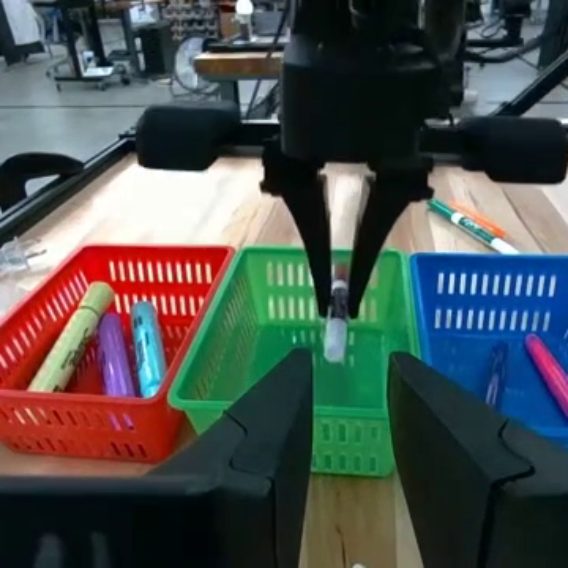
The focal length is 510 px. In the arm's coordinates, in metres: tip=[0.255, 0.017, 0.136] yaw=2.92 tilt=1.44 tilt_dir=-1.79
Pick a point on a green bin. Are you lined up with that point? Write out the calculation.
Green bin: at (264, 338)
Where the gripper would land if lowered vertically: below the image
Gap right in the image ≈ -0.050 m
Gap up in the image ≈ 0.212 m
Image right, in the arm's axes = (cos(yaw), sin(yaw)) = (cos(2.92), sin(2.92)) = (-0.976, 0.220)
Image up, in the arm's axes = (-sin(yaw), cos(yaw)) = (-0.220, -0.976)
Move = gap right × image right + gap up × image up = -0.050 × (-0.976, 0.220) + 0.212 × (-0.220, -0.976) = (0.002, -0.218) m
Target = tip + move = (0.255, 0.017) + (0.002, -0.218) = (0.257, -0.201) m
Distance to move = √(0.002² + (-0.218)²) = 0.218 m
Lined up (within 0.02 m)? 0.218 ≥ 0.02, so no
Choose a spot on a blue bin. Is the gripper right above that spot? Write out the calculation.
Blue bin: at (562, 355)
Where the gripper would land if lowered vertically: below the image
Gap right in the image ≈ 0.146 m
Gap up in the image ≈ 0.186 m
Image right, in the arm's axes = (cos(yaw), sin(yaw)) = (cos(2.92), sin(2.92)) = (-0.976, 0.220)
Image up, in the arm's axes = (-sin(yaw), cos(yaw)) = (-0.220, -0.976)
Move = gap right × image right + gap up × image up = 0.146 × (-0.976, 0.220) + 0.186 × (-0.220, -0.976) = (-0.183, -0.149) m
Target = tip + move = (0.255, 0.017) + (-0.183, -0.149) = (0.072, -0.132) m
Distance to move = √((-0.183)² + (-0.149)²) = 0.236 m
Lined up (within 0.02 m)? 0.236 ≥ 0.02, so no
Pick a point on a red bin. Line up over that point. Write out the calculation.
Red bin: at (90, 355)
Where the gripper would land if lowered vertically: below the image
Gap right in the image ≈ -0.159 m
Gap up in the image ≈ 0.182 m
Image right, in the arm's axes = (cos(yaw), sin(yaw)) = (cos(2.92), sin(2.92)) = (-0.976, 0.220)
Image up, in the arm's axes = (-sin(yaw), cos(yaw)) = (-0.220, -0.976)
Move = gap right × image right + gap up × image up = -0.159 × (-0.976, 0.220) + 0.182 × (-0.220, -0.976) = (0.115, -0.213) m
Target = tip + move = (0.255, 0.017) + (0.115, -0.213) = (0.370, -0.196) m
Distance to move = √(0.115² + (-0.213)²) = 0.242 m
Lined up before moving (within 0.02 m)? 0.242 ≥ 0.02, so no
